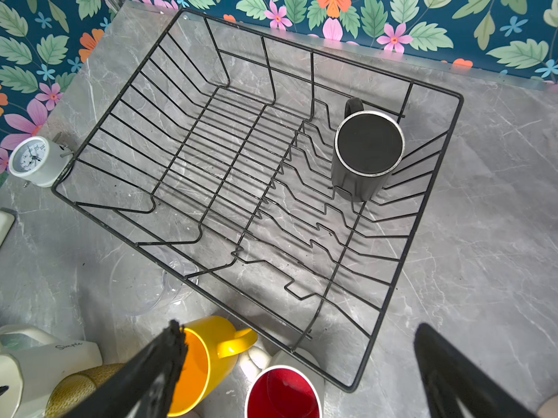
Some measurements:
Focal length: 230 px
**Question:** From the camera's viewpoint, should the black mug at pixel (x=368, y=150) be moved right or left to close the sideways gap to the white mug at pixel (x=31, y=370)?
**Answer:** Left

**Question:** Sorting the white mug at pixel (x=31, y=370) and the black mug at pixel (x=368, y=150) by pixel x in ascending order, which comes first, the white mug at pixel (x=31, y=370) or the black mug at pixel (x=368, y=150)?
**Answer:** The white mug

